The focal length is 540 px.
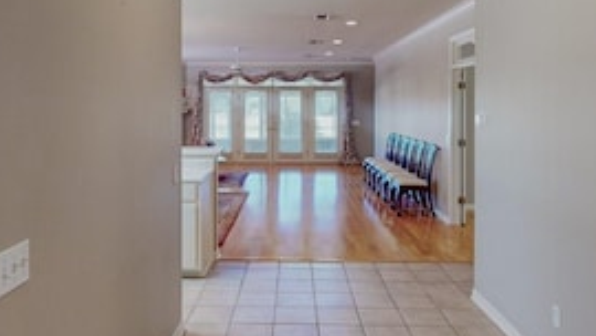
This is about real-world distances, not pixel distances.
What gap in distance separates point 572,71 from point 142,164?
84.1 inches

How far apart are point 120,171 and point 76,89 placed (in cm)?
57

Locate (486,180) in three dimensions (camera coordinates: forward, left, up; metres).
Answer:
(3.94, -1.33, -0.06)

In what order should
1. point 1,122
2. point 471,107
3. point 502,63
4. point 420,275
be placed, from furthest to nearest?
point 471,107, point 420,275, point 502,63, point 1,122

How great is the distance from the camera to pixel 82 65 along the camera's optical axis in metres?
1.77

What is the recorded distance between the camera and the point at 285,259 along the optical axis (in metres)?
5.27

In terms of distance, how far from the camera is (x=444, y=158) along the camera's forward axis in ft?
23.4

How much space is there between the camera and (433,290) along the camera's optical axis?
4.45 m

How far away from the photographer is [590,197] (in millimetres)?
2556

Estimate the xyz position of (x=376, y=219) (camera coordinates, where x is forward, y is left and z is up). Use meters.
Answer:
(7.15, -0.99, -0.62)

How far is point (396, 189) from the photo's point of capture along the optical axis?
7536mm

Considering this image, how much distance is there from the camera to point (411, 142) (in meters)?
8.68

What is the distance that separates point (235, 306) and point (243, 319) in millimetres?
264

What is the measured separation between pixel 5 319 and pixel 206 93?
1217 cm

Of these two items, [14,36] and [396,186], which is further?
[396,186]

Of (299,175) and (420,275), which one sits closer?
(420,275)

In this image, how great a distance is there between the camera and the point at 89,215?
6.21ft

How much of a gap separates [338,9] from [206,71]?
750cm

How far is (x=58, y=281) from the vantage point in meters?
1.65

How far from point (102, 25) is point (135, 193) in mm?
830

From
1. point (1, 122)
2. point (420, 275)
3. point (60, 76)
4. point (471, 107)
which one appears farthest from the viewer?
point (471, 107)

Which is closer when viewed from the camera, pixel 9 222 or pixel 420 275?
pixel 9 222

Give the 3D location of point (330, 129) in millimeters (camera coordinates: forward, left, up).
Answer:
(13464, -769, 1028)
